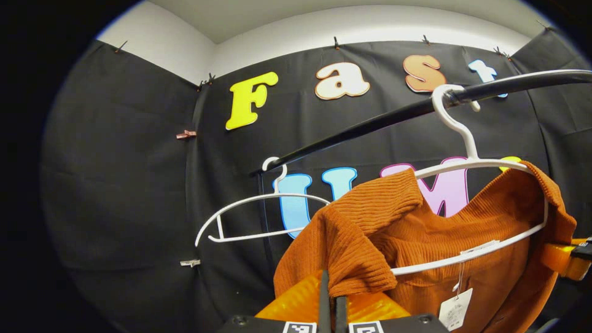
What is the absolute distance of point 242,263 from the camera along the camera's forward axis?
760mm

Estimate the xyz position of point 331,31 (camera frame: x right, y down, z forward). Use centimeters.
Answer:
(16.5, -95.9, 93.0)

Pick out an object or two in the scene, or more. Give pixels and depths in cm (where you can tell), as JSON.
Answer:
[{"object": "white hanger", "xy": [473, 162]}, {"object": "orange shirt", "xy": [430, 231], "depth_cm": 15.6}, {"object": "black rail", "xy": [405, 117], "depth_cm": 19.0}]

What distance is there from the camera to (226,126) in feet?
2.964

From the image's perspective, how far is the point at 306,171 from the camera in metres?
0.731

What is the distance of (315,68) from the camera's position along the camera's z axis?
815 mm

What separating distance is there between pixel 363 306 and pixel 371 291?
0.017 metres

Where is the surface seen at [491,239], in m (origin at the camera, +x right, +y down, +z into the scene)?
(0.212, 0.089, 0.120)

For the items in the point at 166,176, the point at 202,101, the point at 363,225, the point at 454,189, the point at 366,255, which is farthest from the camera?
the point at 202,101

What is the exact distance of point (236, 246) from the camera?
2.557 ft

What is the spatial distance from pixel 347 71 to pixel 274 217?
0.766 meters

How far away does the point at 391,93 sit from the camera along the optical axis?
2.206ft

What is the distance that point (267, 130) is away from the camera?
0.821m

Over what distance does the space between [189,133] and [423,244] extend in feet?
3.617

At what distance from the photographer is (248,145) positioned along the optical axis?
839mm

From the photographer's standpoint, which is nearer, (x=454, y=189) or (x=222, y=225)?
(x=454, y=189)

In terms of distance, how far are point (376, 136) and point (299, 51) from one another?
669mm

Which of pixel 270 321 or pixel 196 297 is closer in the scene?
pixel 270 321
